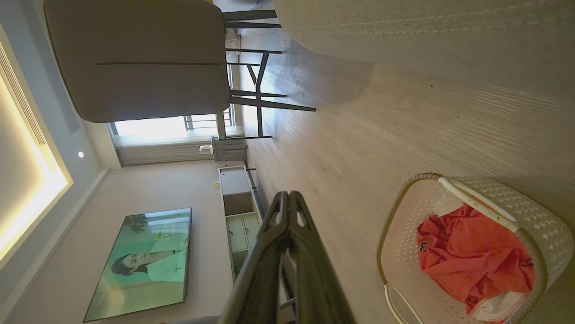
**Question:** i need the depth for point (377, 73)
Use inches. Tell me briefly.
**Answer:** From the viewpoint of this photo, point (377, 73) is 26.9 in away.

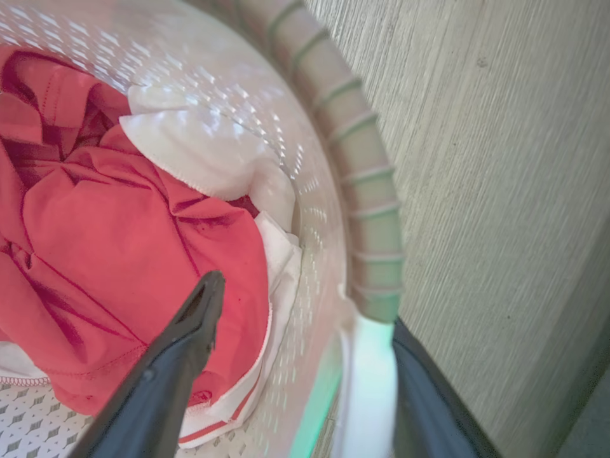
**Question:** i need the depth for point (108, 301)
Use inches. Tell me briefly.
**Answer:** From the viewpoint of this photo, point (108, 301) is 6.5 in away.

